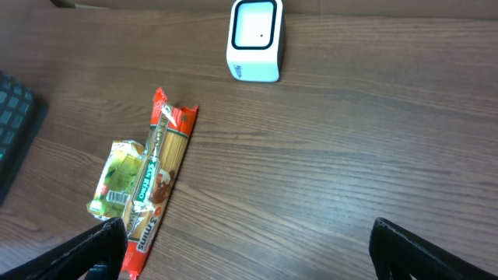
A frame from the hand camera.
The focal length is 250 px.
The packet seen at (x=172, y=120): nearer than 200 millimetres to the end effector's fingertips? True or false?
false
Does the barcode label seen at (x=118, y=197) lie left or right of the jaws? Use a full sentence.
Horizontally, the barcode label seen at (x=118, y=197) is offset from the gripper to the left.
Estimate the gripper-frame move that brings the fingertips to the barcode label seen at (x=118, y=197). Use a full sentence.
The hand-frame displacement from the fingertips to the barcode label seen at (x=118, y=197) is 215 millimetres left, 192 millimetres down and 266 millimetres forward.
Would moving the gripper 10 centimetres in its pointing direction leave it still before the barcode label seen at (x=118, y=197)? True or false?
true
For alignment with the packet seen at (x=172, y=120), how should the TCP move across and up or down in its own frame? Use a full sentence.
The in-plane displacement from the gripper axis to the packet seen at (x=172, y=120) amounts to 128 millimetres left and 77 millimetres down.
